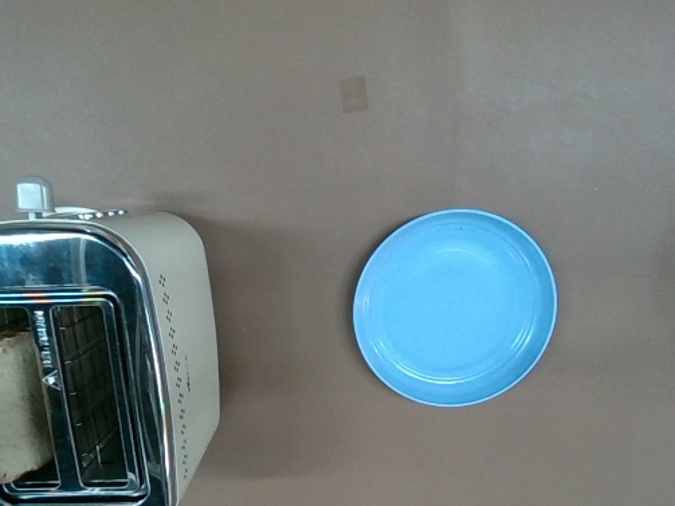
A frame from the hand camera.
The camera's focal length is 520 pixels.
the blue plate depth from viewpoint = 0.521 m.
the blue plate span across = 0.198 m.
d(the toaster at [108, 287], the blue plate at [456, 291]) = 0.328 m.
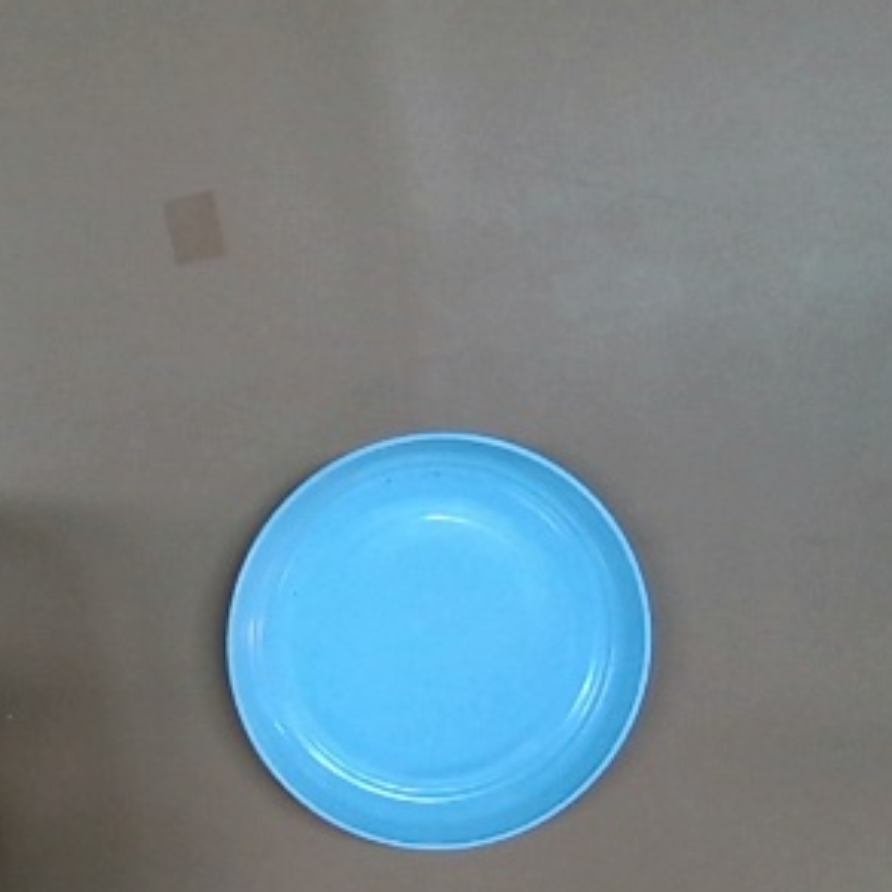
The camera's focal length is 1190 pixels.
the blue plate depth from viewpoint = 0.574 m.
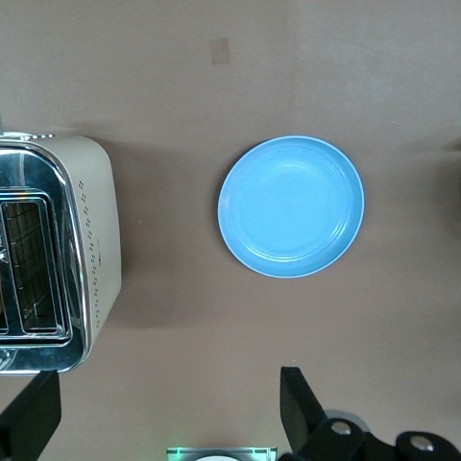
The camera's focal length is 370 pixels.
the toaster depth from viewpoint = 0.340 m.
